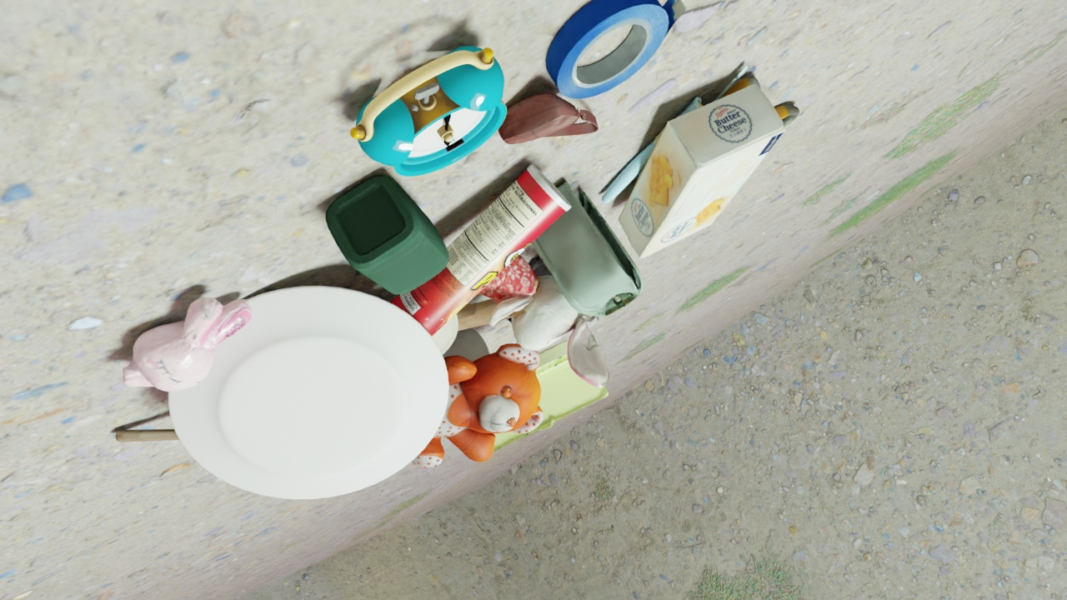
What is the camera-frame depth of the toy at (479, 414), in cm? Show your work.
Edges: (416, 462), (538, 355)
Physical size across the line of sight ≈ 18.7 cm
Size in pixels = √((538 − 416)² + (462 − 355)²) = 162 px
Focal length ≈ 760 px
Distance = focal length × physical size ÷ size in pixels = 760 × 18.7 ÷ 162 = 87.7 cm
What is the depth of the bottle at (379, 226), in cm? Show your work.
Edges: (349, 188), (421, 284)
Physical size across the line of sight ≈ 9.5 cm
Size in pixels = √((421 − 349)² + (284 − 188)²) = 120 px
Distance = focal length × physical size ÷ size in pixels = 760 × 9.5 ÷ 120 = 60.2 cm
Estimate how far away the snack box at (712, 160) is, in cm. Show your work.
Edges: (759, 86), (633, 249)
Physical size across the line of sight ≈ 21.4 cm
Size in pixels = √((759 − 633)² + (249 − 86)²) = 206 px
Distance = focal length × physical size ÷ size in pixels = 760 × 21.4 ÷ 206 = 79.0 cm
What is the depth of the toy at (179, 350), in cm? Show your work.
Edges: (125, 384), (249, 307)
Physical size across the line of sight ≈ 11.3 cm
Size in pixels = √((249 − 125)² + (384 − 307)²) = 146 px
Distance = focal length × physical size ÷ size in pixels = 760 × 11.3 ÷ 146 = 58.8 cm
